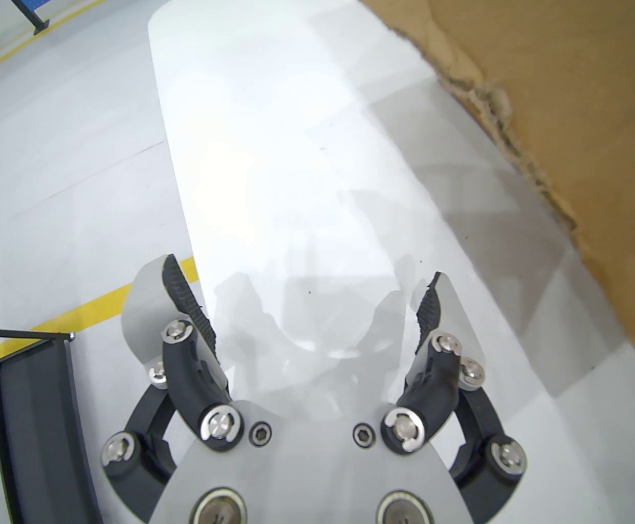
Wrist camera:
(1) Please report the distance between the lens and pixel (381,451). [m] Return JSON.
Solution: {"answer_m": 0.054}
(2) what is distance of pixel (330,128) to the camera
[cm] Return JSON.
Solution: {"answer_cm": 18.5}
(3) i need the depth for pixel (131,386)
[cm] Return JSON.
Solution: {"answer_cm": 77.1}
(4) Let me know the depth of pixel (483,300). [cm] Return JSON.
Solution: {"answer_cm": 14.3}
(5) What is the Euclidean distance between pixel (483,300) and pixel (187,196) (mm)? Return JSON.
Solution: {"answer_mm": 205}
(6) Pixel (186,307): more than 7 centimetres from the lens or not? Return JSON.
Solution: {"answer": true}
